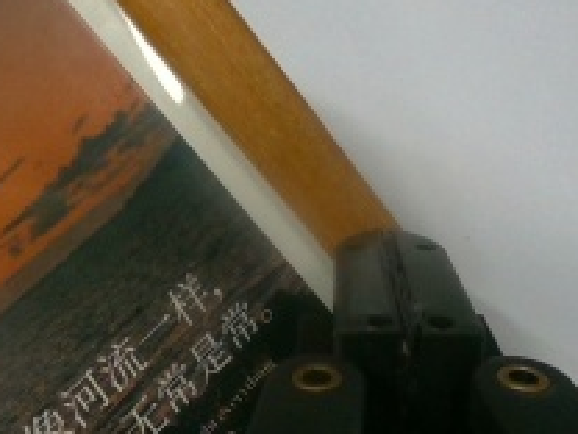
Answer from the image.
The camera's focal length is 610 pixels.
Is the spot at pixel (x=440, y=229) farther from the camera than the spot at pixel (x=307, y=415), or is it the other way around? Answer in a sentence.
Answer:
Between the spot at pixel (x=440, y=229) and the spot at pixel (x=307, y=415), the object deeper in the scene is the spot at pixel (x=440, y=229).
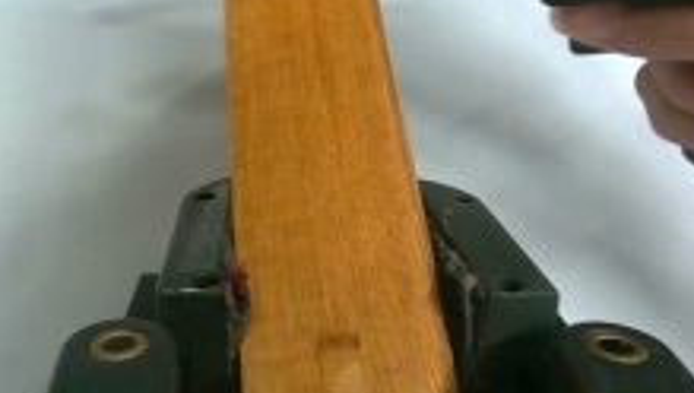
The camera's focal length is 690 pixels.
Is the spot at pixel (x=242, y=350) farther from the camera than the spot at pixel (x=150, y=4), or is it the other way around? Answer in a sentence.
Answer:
Between the spot at pixel (x=242, y=350) and the spot at pixel (x=150, y=4), the object deeper in the scene is the spot at pixel (x=150, y=4).
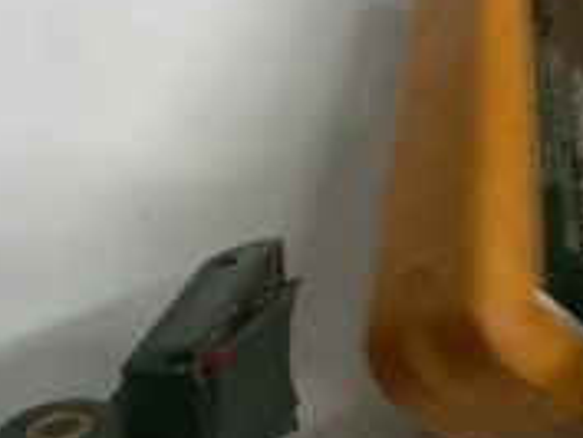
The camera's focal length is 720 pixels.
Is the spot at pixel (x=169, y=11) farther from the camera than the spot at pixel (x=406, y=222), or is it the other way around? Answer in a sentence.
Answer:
Between the spot at pixel (x=169, y=11) and the spot at pixel (x=406, y=222), the object deeper in the scene is the spot at pixel (x=169, y=11).
